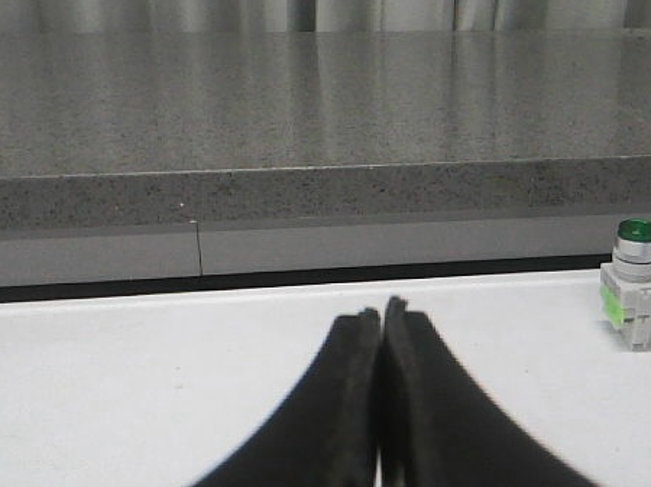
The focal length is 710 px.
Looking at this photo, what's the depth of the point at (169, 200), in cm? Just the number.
50.6

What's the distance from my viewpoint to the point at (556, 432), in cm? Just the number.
38.8

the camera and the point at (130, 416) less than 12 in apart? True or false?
False

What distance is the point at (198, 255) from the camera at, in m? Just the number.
0.541

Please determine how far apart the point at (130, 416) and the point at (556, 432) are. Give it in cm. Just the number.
23.5

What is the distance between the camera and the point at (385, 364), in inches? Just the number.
4.3

